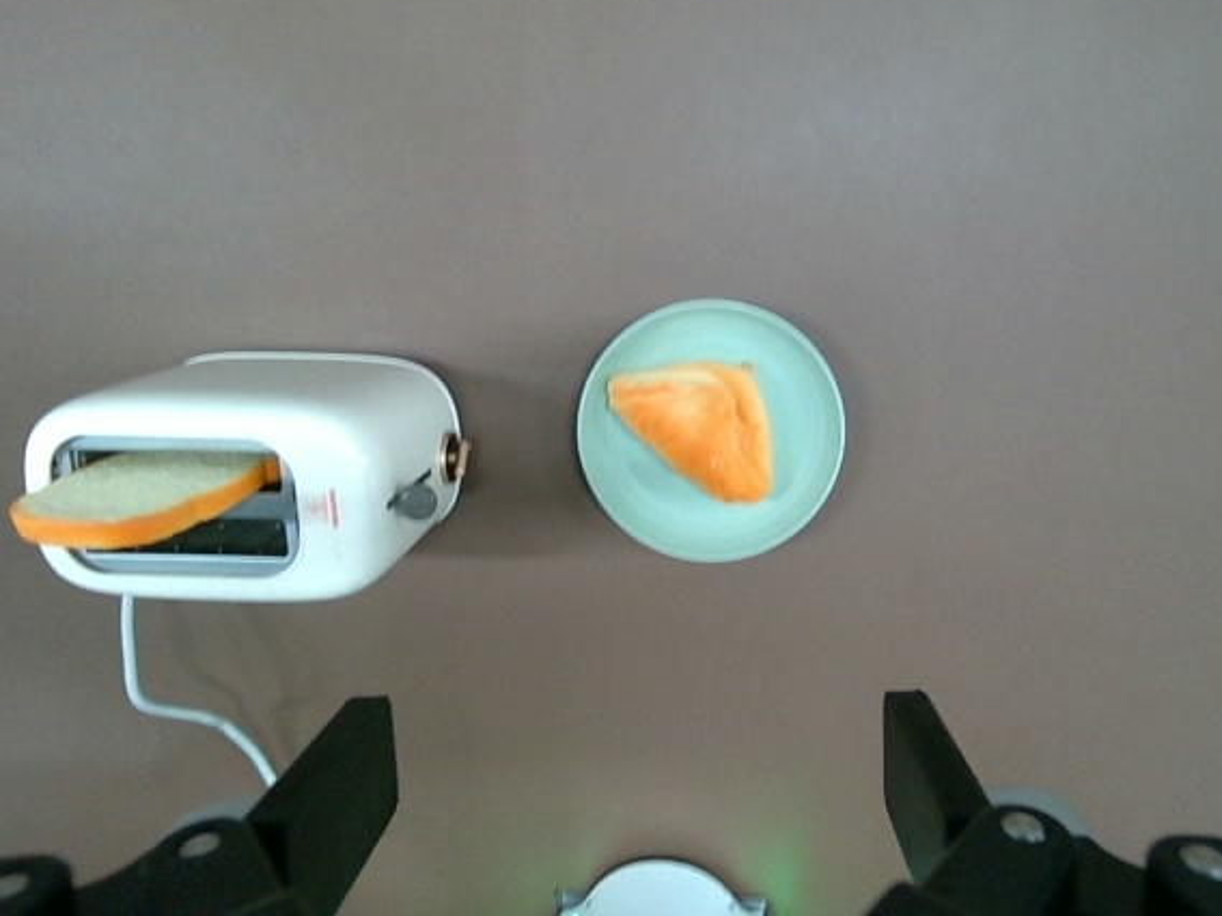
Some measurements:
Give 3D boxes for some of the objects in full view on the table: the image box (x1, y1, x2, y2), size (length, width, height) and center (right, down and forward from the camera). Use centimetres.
light green plate: [575, 300, 845, 563], [19.7, 19.4, 2.0], [7.5, -1.9, 62.9] cm

